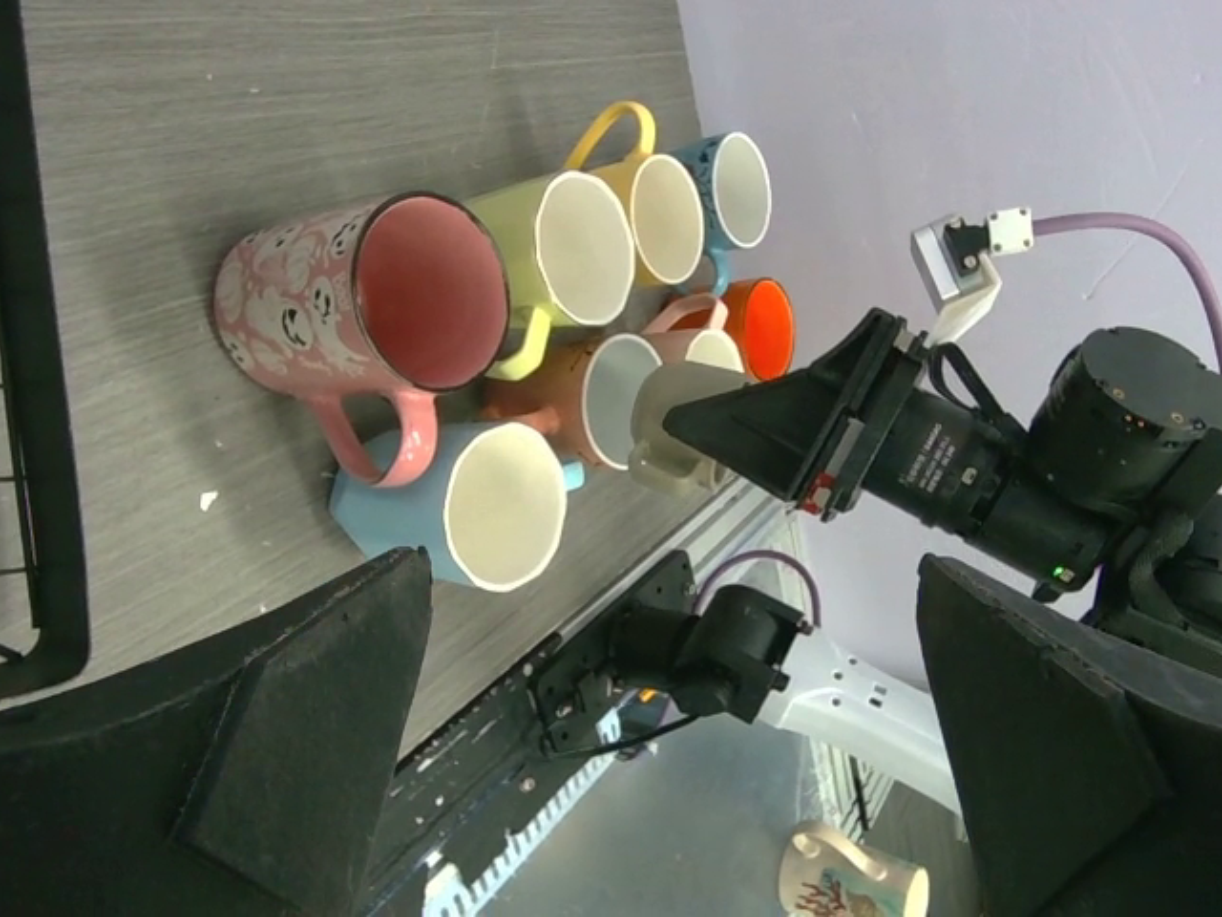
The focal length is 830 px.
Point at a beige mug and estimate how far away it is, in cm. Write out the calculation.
Location: (844, 877)
Endpoints: (781, 869), (923, 869)
Span in the image = 923 - 781 = 142 px
Actual span ≈ 15.0 cm
Distance = focal length × actual span / span in the image = 830 × 15.0 / 142 = 87.7 cm
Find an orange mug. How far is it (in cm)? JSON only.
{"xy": [760, 323], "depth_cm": 66.8}
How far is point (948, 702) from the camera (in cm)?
13.1
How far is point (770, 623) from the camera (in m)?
0.58
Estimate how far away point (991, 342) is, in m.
0.72
